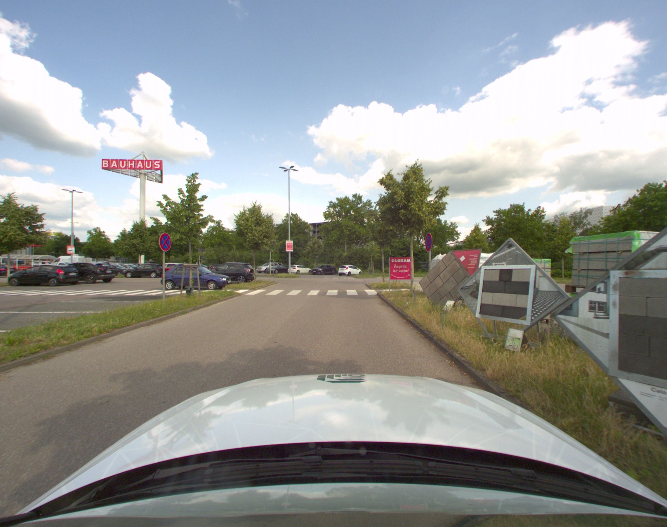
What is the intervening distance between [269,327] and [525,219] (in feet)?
146

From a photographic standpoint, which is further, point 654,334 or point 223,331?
point 223,331

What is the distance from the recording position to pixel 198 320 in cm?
795

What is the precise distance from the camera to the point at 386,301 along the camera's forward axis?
36.6 feet

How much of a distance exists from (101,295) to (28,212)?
12.8m

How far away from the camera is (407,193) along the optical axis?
35.1ft

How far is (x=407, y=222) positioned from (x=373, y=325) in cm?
550

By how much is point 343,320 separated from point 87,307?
9.17 m

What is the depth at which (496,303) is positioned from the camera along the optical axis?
491 centimetres

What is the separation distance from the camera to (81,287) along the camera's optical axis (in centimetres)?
1902

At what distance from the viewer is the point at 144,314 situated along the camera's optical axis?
306 inches

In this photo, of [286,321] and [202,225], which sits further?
[202,225]

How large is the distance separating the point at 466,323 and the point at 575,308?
3166 mm

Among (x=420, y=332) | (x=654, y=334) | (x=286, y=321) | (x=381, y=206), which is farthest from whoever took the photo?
(x=381, y=206)

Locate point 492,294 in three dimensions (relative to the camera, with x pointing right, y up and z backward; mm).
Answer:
(2711, -524, -4976)

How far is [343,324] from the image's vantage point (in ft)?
23.8

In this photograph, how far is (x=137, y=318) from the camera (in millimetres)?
7385

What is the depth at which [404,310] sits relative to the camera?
8536 millimetres

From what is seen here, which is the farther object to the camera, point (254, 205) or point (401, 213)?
point (254, 205)

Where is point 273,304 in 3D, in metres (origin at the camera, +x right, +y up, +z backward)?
(-2.21, -1.48, -10.98)

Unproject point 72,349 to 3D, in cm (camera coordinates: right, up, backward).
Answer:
(-460, -150, -525)

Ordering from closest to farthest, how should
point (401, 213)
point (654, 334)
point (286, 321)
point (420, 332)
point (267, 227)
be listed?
point (654, 334)
point (420, 332)
point (286, 321)
point (401, 213)
point (267, 227)

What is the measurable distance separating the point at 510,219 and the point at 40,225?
51644mm
